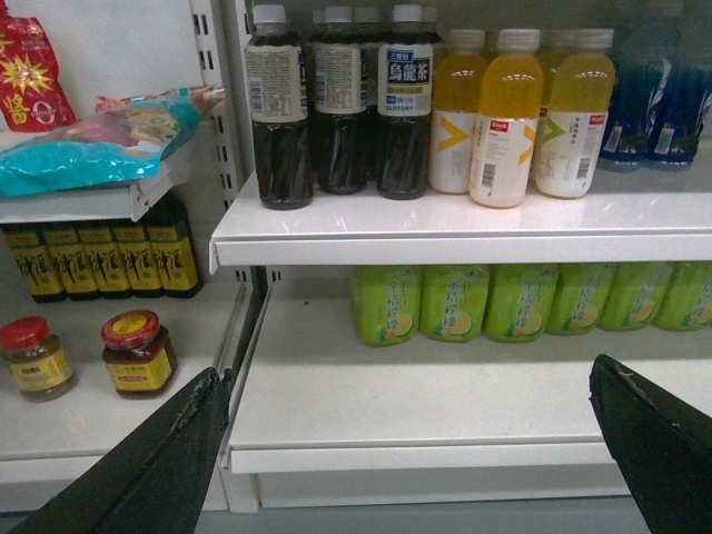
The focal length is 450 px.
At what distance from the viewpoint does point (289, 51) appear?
0.457 meters

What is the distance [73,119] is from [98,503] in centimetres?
79.7

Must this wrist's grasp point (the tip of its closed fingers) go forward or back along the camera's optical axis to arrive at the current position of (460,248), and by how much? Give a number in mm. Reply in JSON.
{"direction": "forward", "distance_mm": 376}

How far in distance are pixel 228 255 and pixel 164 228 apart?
0.360 m

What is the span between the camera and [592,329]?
74.3 cm

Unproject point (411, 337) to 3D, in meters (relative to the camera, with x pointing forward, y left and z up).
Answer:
(0.725, -0.075, -0.100)

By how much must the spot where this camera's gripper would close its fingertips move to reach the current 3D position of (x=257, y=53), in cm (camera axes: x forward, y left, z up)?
(35.2, 11.7, 24.7)

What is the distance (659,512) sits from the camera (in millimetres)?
81

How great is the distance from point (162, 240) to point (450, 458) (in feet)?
1.920

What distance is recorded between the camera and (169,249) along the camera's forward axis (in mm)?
791

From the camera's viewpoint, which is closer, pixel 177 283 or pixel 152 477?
pixel 152 477

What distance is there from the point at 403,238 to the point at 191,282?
1.676 ft

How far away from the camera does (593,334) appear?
734 mm

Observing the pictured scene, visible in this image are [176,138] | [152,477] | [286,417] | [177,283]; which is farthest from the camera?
[177,283]

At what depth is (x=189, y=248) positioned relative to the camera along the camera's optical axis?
0.817 metres

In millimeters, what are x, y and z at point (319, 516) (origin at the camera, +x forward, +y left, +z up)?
(674, 67, -365)

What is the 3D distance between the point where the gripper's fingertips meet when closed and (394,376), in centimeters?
57.5

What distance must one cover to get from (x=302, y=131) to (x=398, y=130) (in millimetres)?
110

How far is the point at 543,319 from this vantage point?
27.51 inches

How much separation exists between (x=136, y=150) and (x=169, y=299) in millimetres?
460

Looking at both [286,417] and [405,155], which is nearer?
[405,155]

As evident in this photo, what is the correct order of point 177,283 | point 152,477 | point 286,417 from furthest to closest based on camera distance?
point 177,283 → point 286,417 → point 152,477

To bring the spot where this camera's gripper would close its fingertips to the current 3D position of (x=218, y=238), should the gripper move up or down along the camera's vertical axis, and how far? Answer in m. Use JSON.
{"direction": "up", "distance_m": 0.062}

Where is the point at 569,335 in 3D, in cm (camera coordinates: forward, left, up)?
(72.9, -33.3, -9.8)

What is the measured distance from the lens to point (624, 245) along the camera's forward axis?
476mm

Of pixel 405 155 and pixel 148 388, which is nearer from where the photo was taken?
pixel 405 155

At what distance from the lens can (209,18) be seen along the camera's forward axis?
683mm
